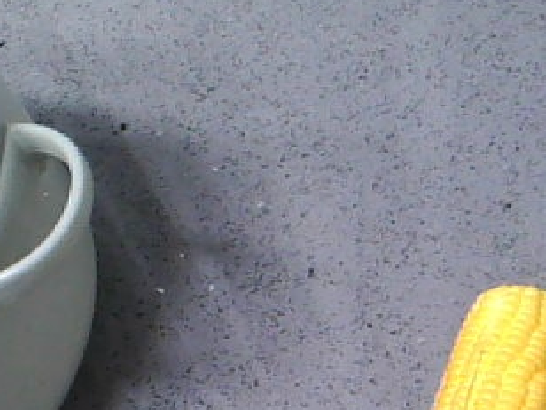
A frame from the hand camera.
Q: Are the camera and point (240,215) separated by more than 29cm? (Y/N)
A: Y
